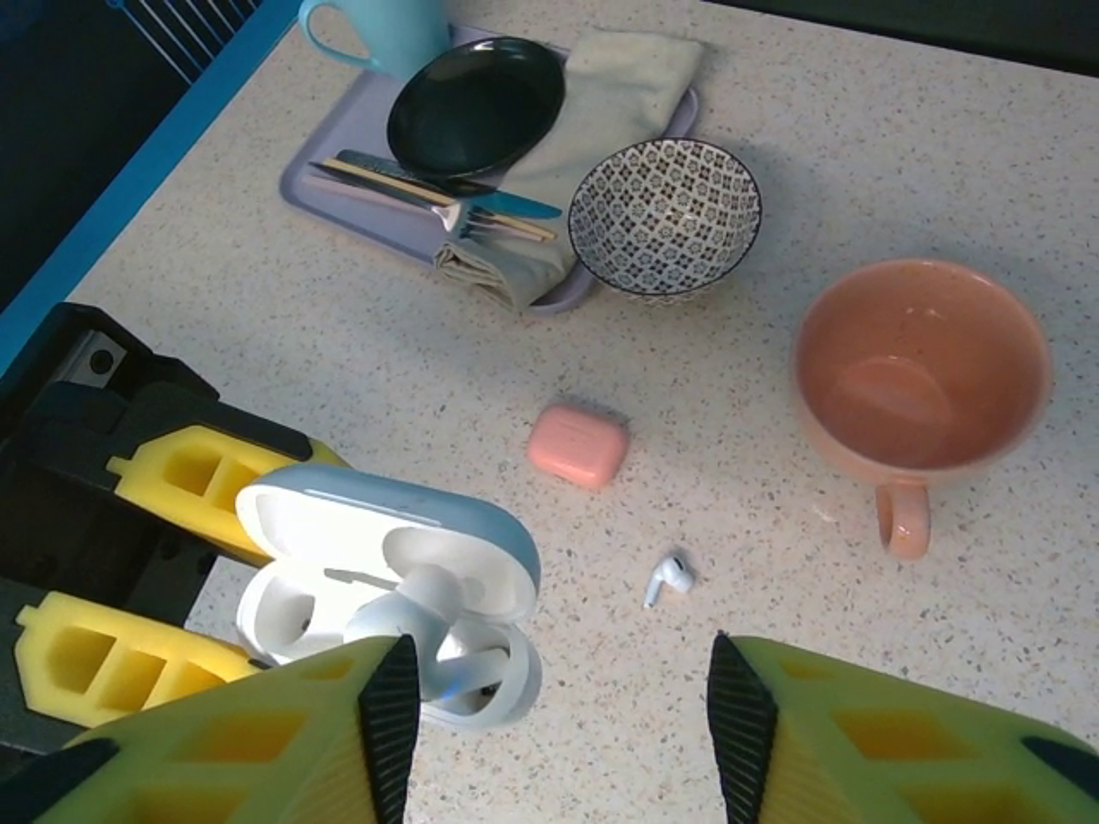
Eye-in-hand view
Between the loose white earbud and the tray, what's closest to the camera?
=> The loose white earbud.
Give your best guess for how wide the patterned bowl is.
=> 4.7 in.
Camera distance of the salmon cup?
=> 15.3 in.
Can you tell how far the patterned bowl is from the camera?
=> 18.2 in.
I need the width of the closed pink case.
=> 2.3 in.
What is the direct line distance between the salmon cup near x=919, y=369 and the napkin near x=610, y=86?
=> 11.9 in.
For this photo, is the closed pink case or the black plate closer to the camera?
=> The closed pink case.
